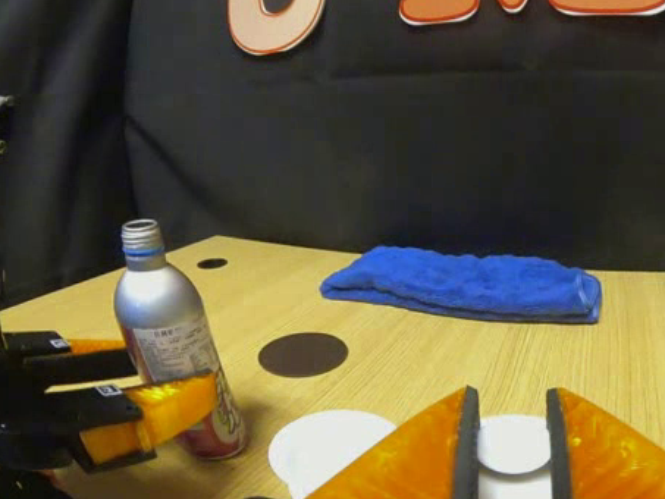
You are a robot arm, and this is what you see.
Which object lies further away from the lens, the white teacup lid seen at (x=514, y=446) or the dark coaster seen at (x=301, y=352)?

The dark coaster.

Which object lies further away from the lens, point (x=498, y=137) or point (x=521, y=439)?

Point (x=498, y=137).

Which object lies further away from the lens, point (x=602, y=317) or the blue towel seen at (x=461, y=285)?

The blue towel seen at (x=461, y=285).

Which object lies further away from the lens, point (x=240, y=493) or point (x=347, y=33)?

Point (x=347, y=33).

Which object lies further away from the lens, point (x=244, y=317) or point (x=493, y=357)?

Point (x=244, y=317).

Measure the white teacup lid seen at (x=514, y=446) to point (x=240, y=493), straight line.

Approx. 259 mm.

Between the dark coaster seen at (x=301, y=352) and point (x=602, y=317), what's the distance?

Approx. 343 mm.

